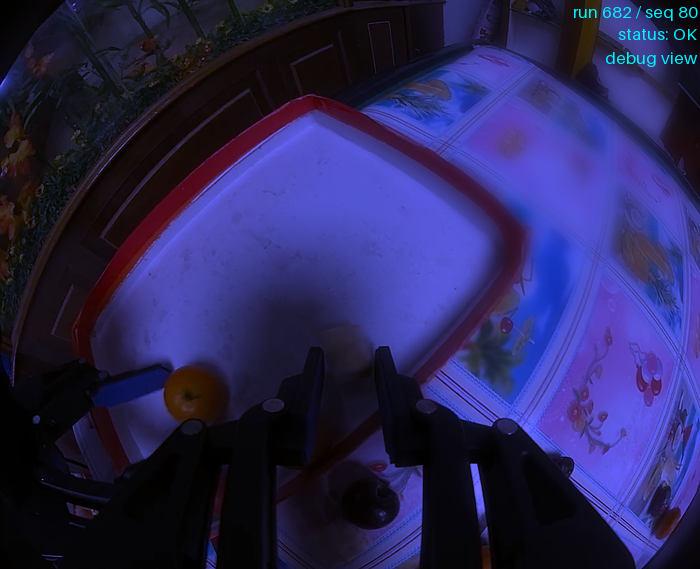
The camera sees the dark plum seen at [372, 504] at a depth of 9.2 cm.
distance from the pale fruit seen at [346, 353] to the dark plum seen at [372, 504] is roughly 7.3 cm
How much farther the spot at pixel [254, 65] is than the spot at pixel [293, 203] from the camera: 42.5 cm.
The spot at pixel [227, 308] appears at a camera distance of 15.4 cm.
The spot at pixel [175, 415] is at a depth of 11.7 cm.
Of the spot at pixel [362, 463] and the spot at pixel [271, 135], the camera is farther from the spot at pixel [271, 135].
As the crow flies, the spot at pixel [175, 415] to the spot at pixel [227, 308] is 7.4 cm.
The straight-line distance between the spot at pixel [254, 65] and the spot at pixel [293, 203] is 82.1 cm.
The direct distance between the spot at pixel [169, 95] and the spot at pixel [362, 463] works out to 86.9 cm.
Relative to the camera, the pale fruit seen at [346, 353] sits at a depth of 11.2 cm.
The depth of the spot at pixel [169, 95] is 47.3 cm.
